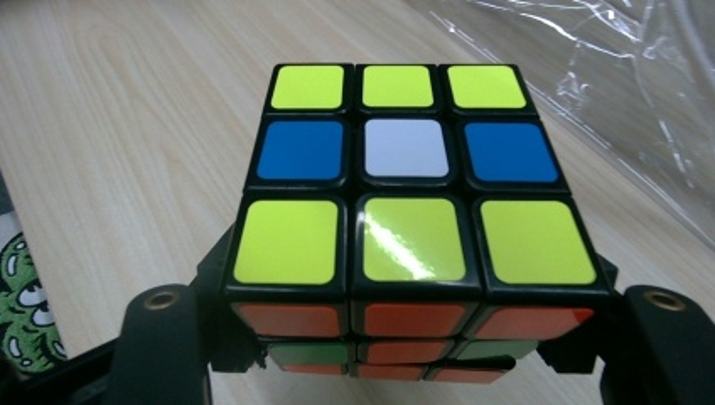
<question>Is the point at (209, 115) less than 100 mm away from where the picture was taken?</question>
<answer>no</answer>
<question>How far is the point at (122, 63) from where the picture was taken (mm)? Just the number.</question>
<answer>209</answer>
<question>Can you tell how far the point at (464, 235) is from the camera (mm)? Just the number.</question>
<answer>65</answer>
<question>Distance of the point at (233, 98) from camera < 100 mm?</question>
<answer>no</answer>
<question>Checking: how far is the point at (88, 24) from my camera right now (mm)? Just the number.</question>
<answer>223</answer>
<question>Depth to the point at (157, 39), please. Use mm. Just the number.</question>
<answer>218</answer>
